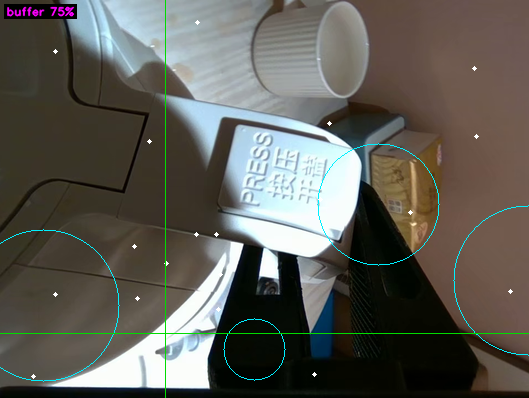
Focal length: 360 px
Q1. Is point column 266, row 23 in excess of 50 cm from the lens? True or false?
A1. False.

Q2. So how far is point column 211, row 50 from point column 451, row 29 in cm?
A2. The distance is about 27.7 cm.

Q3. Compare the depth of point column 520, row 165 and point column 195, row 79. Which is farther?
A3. Point column 520, row 165 is deeper.

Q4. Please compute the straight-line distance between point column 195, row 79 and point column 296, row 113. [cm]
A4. roughly 16.0 cm

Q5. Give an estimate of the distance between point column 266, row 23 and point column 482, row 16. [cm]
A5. About 23.7 cm, straight-line.

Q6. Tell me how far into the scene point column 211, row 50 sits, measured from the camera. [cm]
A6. Depth: 36.5 cm.

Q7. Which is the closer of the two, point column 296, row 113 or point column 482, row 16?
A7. Point column 482, row 16, it seems.

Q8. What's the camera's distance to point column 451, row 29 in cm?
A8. I'd estimate 39.6 cm.

